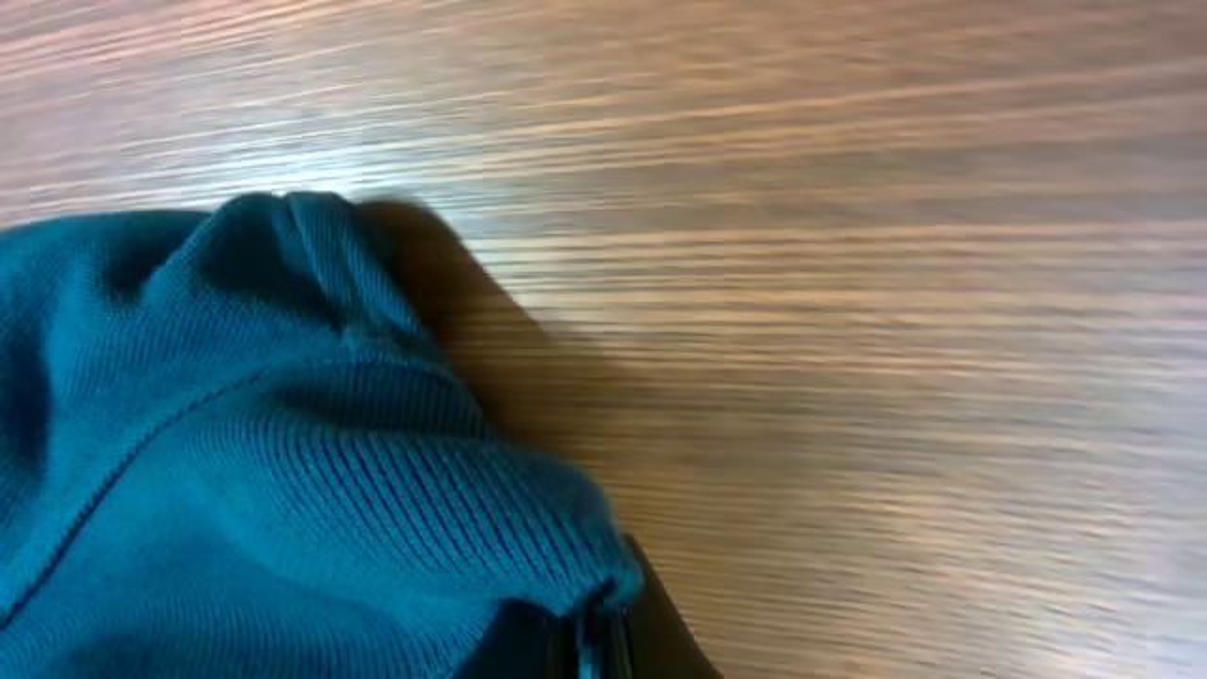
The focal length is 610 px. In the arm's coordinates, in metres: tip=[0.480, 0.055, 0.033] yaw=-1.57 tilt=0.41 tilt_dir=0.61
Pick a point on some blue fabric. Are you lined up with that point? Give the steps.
Blue fabric: pixel (278, 517)
Going straight down, the gripper lands at: (644, 478)
Offset right in the picture ≈ -0.055 m
Offset up in the picture ≈ 0.003 m
Picture right, in the arm's axes = (cos(yaw), sin(yaw)) = (cos(-1.57), sin(-1.57)) = (0.001, -1.000)
Picture up, in the arm's axes = (-sin(yaw), cos(yaw)) = (1.000, 0.001)
Move = offset right · picture right + offset up · picture up = -0.055 · (0.001, -1.000) + 0.003 · (1.000, 0.001) = (0.003, 0.055) m
New position = tip + move = (0.480, 0.055) + (0.003, 0.055) = (0.483, 0.110) m
Length of the move = √(0.003² + 0.055²) = 0.055 m
Lined up (within 0.02 m)? 0.055 ≥ 0.02, so no
